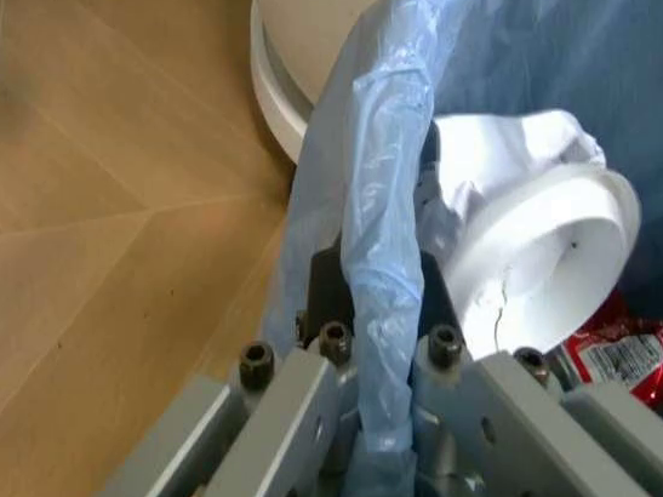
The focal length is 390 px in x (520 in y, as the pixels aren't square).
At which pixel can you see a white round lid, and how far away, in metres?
(544, 257), 0.181 metres

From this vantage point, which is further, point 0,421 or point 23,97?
point 23,97

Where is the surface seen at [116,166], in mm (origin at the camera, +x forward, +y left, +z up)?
(515, 282, 81)

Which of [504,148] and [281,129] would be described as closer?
[504,148]

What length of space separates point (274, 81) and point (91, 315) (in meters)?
0.29

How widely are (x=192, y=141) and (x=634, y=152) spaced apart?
501 mm

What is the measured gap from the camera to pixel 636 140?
6.79 inches

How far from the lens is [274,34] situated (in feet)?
1.30

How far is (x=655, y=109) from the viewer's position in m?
0.16

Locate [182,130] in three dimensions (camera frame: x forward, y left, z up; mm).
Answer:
(547, 208, 124)

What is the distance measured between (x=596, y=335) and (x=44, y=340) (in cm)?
51.3

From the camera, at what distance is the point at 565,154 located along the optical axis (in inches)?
6.41

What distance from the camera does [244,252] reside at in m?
0.50

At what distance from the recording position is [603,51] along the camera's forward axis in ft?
0.52

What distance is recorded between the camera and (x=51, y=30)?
57.0 cm

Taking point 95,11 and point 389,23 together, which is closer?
point 389,23

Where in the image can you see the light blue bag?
(377, 227)

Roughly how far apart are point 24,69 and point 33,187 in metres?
0.15

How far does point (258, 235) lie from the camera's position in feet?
1.68
